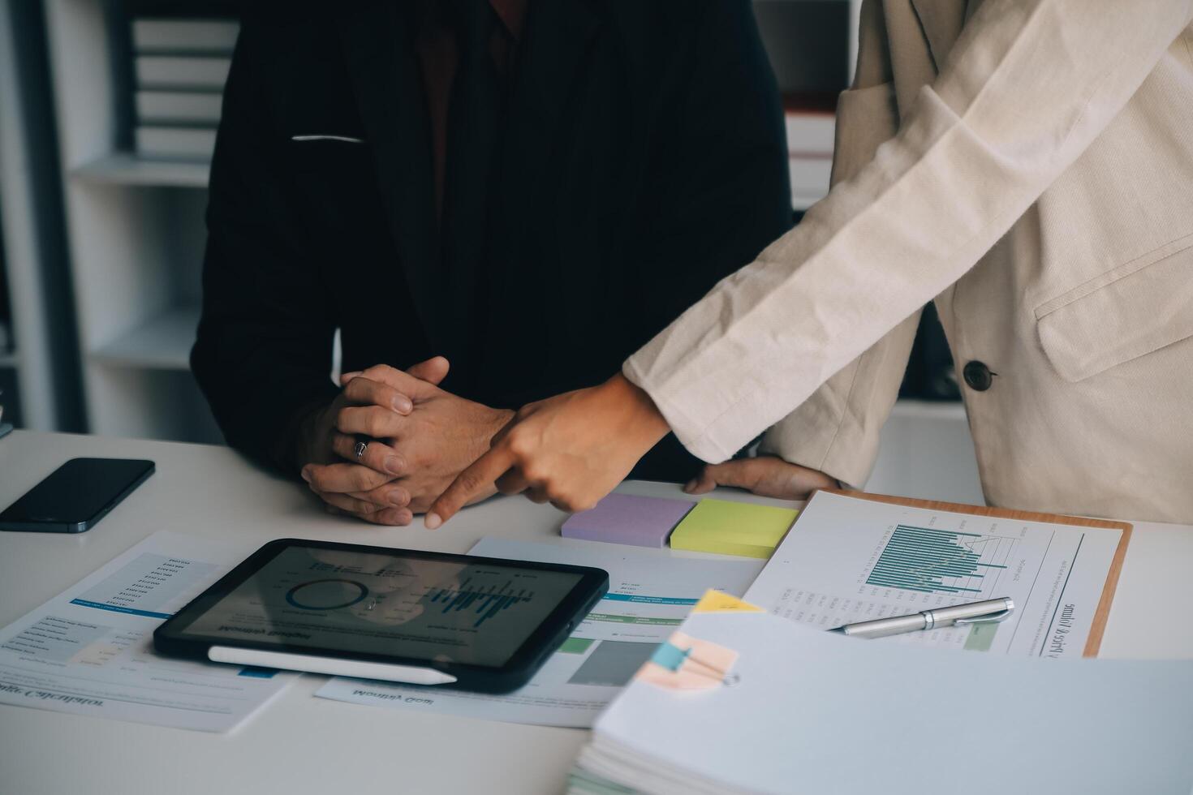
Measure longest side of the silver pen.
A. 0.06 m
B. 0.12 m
B
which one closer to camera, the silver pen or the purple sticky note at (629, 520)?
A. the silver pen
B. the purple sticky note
A
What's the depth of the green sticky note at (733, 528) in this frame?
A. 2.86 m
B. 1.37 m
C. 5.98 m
B
